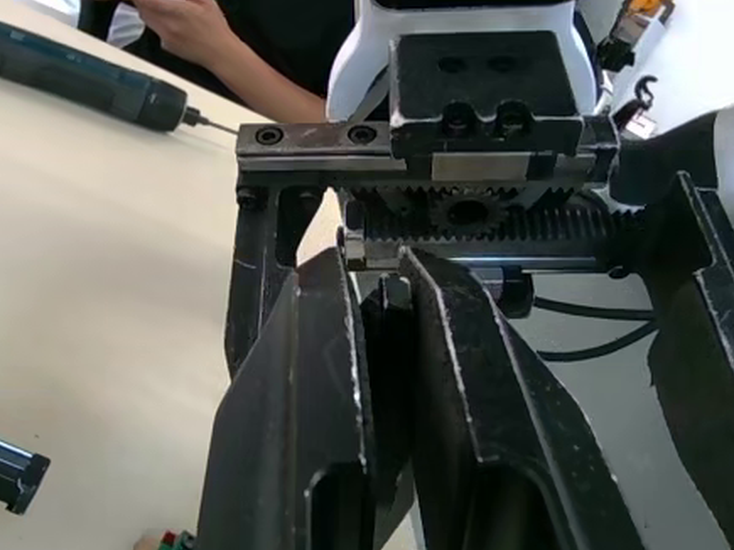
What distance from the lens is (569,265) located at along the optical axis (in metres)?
0.14

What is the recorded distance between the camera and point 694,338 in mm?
118

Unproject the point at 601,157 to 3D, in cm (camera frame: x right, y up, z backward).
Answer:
(4.4, 2.2, -12.7)

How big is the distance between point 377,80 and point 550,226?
0.05 metres

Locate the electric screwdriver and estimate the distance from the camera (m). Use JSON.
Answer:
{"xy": [70, 78], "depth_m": 0.484}

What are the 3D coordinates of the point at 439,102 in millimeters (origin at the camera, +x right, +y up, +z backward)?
(13, 32, -123)

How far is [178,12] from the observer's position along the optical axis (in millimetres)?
849

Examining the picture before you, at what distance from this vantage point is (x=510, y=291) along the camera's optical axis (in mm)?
143

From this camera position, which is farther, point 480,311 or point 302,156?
point 302,156

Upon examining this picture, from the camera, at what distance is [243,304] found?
133mm

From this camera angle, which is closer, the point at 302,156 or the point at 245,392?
the point at 245,392

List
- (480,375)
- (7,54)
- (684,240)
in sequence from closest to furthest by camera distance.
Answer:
1. (480,375)
2. (684,240)
3. (7,54)

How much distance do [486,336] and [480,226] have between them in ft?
0.24

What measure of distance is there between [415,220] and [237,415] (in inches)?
3.32

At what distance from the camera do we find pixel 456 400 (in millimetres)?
65

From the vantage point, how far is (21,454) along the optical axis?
0.17 meters

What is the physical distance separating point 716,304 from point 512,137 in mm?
44

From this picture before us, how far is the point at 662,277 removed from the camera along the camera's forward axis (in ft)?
0.45
